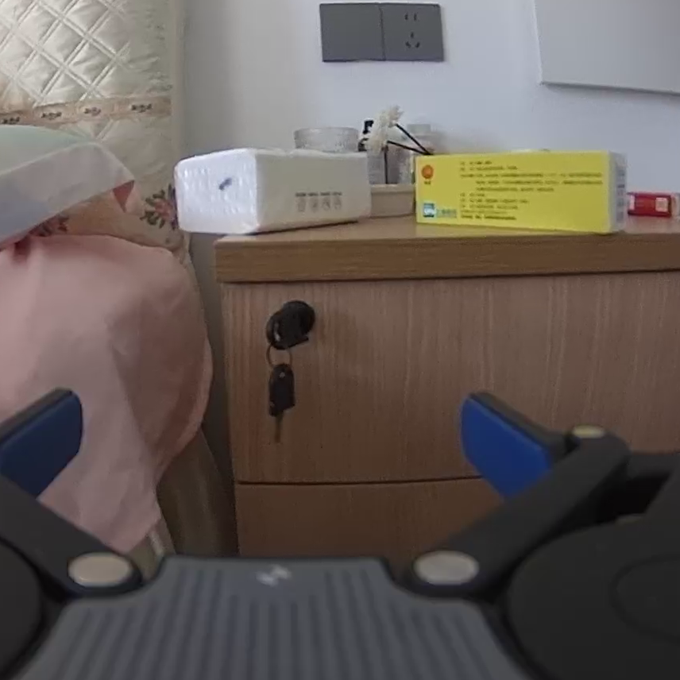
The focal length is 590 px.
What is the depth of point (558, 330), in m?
0.348
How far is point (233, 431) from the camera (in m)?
0.375
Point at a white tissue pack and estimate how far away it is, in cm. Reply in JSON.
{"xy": [227, 191], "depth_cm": 40.0}
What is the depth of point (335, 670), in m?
0.040
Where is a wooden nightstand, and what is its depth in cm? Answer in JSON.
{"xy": [624, 331], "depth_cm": 34.3}
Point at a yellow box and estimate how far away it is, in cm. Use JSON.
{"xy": [576, 191], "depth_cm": 33.5}
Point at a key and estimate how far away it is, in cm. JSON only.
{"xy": [280, 377], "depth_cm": 34.1}
